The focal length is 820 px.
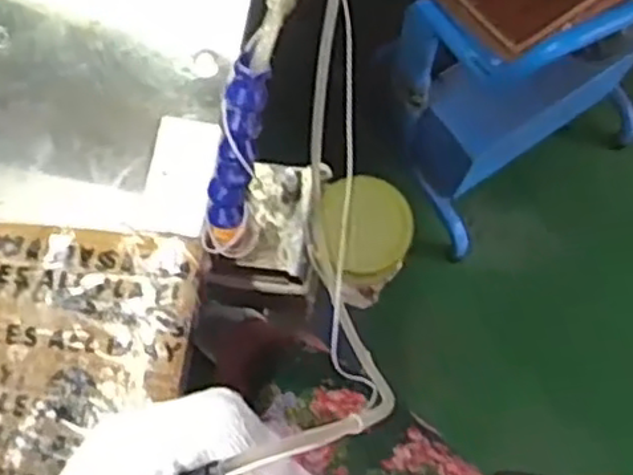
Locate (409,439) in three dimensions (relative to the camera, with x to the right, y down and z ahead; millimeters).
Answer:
(75, 164, 660)

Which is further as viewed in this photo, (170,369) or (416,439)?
(416,439)

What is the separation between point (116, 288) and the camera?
0.551 m

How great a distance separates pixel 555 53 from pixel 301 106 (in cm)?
34.6

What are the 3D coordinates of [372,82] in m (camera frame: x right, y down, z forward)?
(0.081, -0.224, 1.181)

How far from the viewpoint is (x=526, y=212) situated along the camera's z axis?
1.293 meters

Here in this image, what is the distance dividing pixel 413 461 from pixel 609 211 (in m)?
1.109

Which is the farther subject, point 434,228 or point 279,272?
point 434,228

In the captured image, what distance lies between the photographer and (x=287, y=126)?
0.598m

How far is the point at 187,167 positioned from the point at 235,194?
67 mm

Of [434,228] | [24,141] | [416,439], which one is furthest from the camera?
[434,228]

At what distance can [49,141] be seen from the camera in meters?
0.585

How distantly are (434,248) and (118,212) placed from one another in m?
0.786

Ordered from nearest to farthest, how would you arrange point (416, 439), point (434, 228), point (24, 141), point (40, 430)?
point (40, 430), point (24, 141), point (416, 439), point (434, 228)

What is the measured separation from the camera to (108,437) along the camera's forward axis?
36.6cm

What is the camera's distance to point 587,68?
3.789 feet

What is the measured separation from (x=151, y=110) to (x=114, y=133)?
0.031 meters

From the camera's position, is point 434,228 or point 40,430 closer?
point 40,430

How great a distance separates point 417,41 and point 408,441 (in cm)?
52.1

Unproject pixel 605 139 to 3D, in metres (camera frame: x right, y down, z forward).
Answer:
(0.490, -0.165, 1.378)

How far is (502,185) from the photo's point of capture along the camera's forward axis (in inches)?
51.71

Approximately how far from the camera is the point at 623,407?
1811 mm

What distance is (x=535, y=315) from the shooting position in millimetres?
1261
